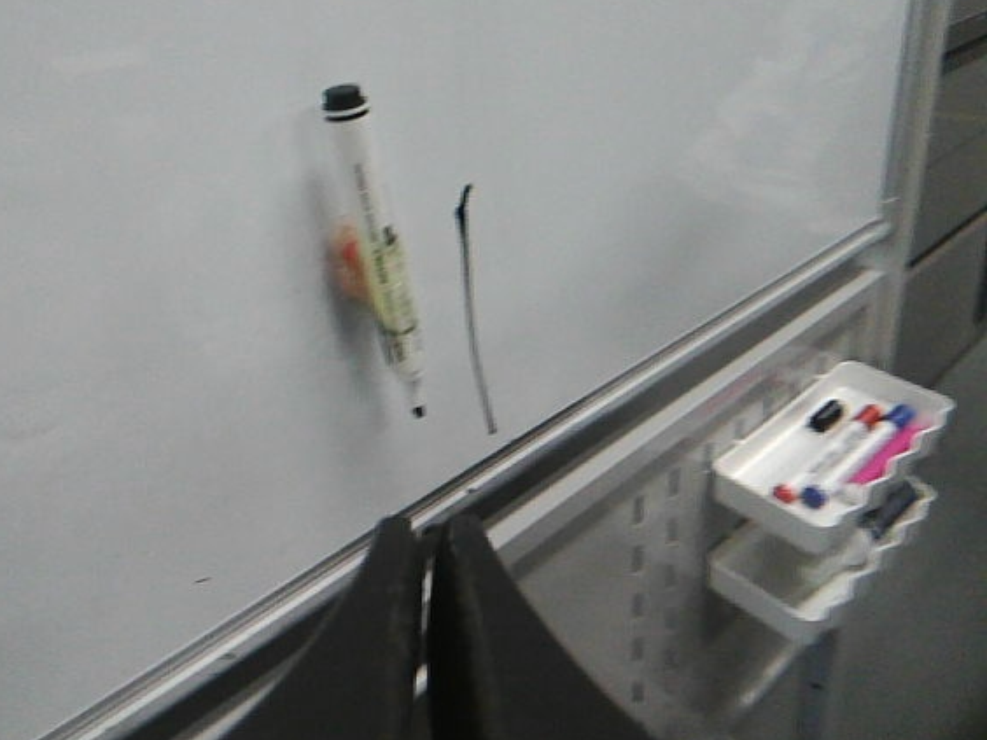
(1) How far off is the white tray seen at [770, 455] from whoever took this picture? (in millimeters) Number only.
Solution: 633
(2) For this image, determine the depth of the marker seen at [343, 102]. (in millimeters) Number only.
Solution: 278
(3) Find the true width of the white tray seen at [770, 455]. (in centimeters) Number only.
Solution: 9.9
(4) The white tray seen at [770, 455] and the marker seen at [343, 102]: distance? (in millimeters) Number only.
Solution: 479
